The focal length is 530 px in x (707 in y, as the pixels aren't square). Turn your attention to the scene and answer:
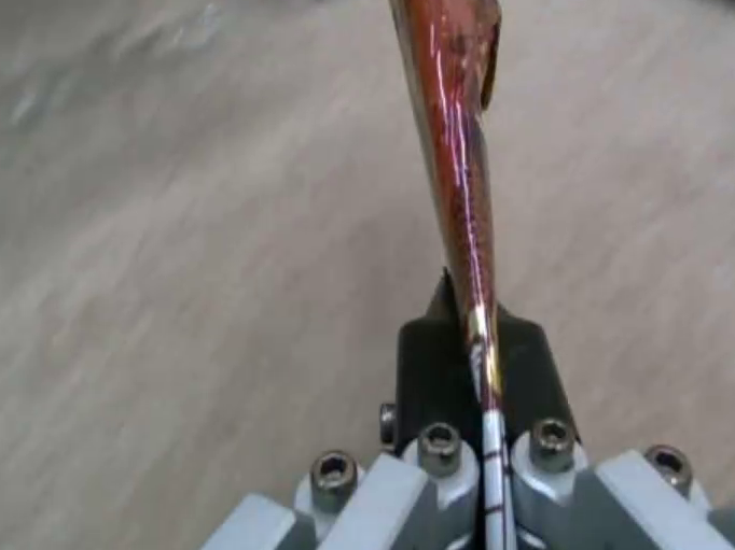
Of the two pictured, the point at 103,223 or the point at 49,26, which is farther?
the point at 49,26

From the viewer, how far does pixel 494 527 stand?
0.09m

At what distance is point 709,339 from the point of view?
185 mm

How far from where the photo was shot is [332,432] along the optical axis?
0.16 meters

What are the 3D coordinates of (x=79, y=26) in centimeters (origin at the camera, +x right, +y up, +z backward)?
(-16.5, 10.7, -32.3)

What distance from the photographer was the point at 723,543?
0.202 feet

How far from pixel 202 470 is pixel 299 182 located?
11.3 centimetres

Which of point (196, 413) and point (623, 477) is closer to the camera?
point (623, 477)

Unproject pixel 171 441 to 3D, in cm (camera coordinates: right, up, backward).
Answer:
(-5.6, -3.6, -15.5)

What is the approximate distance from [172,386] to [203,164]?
9.8cm

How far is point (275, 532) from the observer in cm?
7.5

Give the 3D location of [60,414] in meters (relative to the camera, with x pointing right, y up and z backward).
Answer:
(-0.090, -0.031, -0.161)

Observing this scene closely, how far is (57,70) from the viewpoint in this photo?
0.949 ft

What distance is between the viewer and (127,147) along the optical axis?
24.8 cm

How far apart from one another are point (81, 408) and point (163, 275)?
0.05 meters

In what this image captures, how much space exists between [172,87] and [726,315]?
0.887 ft

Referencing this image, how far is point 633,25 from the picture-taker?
37.7cm

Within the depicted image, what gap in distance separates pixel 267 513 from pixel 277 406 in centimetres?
8.6

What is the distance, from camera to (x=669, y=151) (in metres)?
0.27

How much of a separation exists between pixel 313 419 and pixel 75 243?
0.11m

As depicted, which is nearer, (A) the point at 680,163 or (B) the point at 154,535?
(B) the point at 154,535

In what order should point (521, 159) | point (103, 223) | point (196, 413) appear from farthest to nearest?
point (521, 159)
point (103, 223)
point (196, 413)

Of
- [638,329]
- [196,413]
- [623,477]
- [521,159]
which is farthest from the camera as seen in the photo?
[521,159]
